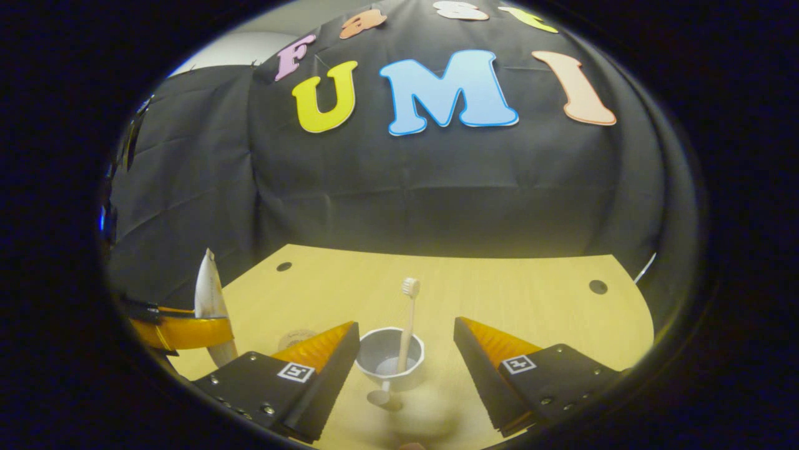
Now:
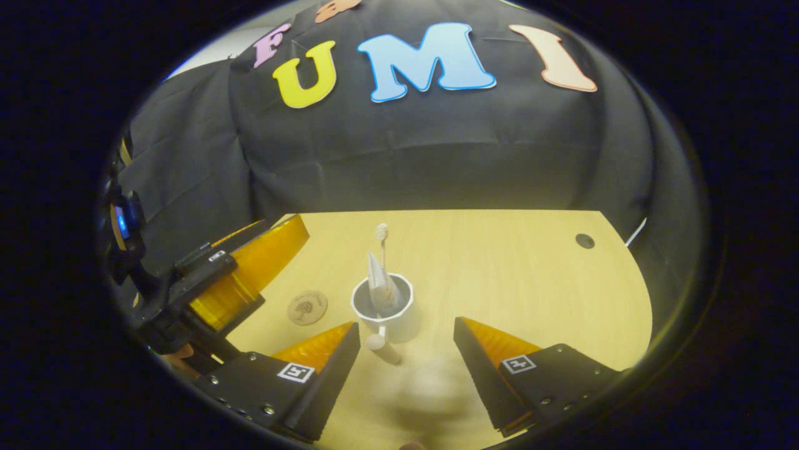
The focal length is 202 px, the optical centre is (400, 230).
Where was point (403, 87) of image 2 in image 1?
[423, 121]
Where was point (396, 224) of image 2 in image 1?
[405, 268]
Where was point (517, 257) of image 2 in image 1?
[531, 309]
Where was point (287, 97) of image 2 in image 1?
[304, 119]
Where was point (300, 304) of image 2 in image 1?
[293, 341]
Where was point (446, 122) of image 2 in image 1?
[464, 163]
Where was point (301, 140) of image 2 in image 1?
[313, 169]
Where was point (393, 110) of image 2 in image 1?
[410, 146]
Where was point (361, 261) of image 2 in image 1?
[363, 307]
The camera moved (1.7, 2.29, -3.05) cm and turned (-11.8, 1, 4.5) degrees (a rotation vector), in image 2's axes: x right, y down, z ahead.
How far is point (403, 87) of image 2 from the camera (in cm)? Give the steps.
Same point in image 1: (423, 121)
Lens distortion: too large to triangulate
Depth ≈ 44.1 cm
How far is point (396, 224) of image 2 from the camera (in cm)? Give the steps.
Same point in image 1: (405, 268)
Lens distortion: small
Corrected for the turn = (405, 268) rotated by (11.8, -1, -4.5) degrees = (403, 226)
Parallax in x = 403 − 396 = 7 px, too small to triangulate
Depth ≈ 53.6 cm
